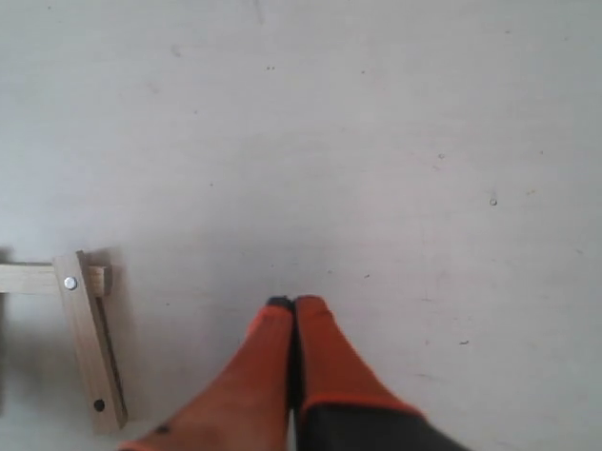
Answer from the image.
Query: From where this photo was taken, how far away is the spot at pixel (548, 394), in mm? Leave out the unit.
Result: 258
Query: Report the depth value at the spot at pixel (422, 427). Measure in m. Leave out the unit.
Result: 0.067
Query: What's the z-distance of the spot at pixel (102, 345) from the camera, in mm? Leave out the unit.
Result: 288
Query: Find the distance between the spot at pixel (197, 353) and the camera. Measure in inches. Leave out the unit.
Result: 11.3
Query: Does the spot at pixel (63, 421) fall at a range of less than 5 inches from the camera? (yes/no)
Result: No.
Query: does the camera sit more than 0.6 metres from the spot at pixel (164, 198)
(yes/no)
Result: No.
